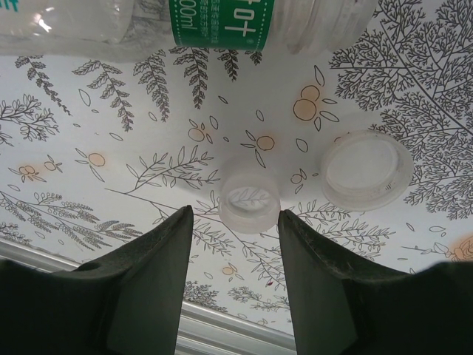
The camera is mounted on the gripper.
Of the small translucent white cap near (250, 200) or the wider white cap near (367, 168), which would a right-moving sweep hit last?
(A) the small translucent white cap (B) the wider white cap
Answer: (B)
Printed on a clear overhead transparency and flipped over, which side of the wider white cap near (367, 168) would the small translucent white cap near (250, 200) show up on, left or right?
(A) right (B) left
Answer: (A)
